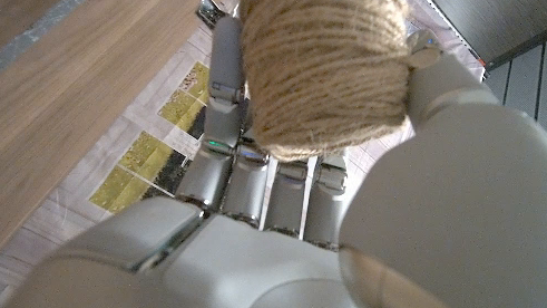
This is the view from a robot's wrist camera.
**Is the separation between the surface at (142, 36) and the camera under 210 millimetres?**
no

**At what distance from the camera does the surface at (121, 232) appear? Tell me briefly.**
I'd say 67 millimetres.

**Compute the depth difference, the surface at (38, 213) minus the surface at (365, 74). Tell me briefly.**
Around 395 millimetres, I think.

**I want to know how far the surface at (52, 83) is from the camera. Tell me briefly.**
I'd say 350 millimetres.

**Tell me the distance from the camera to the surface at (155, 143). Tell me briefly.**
That's 546 millimetres.

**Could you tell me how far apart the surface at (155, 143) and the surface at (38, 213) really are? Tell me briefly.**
About 208 millimetres apart.

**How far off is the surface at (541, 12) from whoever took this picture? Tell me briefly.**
Roughly 1554 millimetres from the viewpoint.

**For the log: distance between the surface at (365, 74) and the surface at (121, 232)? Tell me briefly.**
I'd say 80 millimetres.

